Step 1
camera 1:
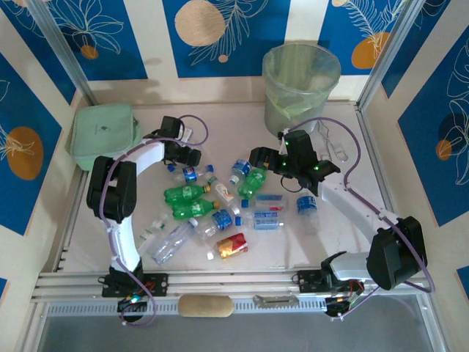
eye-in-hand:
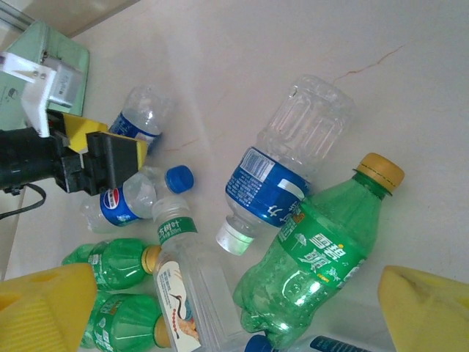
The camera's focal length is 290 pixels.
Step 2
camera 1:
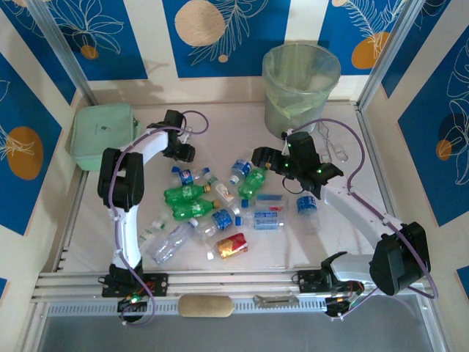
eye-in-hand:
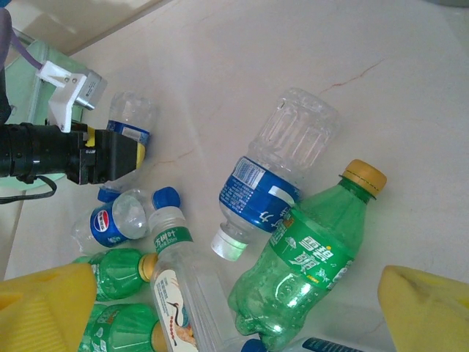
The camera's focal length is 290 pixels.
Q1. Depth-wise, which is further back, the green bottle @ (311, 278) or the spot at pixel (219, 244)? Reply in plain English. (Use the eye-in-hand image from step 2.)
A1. The spot at pixel (219, 244) is farther.

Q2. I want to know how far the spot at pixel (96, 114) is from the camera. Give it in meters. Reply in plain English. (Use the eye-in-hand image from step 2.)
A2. Roughly 0.529m from the viewpoint.

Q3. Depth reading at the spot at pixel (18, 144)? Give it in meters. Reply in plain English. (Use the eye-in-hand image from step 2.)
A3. Looks like 0.288m.

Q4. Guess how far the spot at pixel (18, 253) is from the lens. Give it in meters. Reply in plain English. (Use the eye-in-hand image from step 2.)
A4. Close to 0.571m.

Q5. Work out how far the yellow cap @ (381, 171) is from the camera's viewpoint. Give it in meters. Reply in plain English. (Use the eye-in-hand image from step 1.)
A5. Approximately 0.195m.

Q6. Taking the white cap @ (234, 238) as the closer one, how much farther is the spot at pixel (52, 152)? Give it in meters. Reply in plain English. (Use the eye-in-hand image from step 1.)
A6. Around 0.044m deeper.

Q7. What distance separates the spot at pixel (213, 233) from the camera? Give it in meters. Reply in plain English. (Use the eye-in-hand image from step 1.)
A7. About 0.315m.

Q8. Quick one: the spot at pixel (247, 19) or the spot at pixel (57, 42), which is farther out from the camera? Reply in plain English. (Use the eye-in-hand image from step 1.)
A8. The spot at pixel (57, 42) is the more distant one.

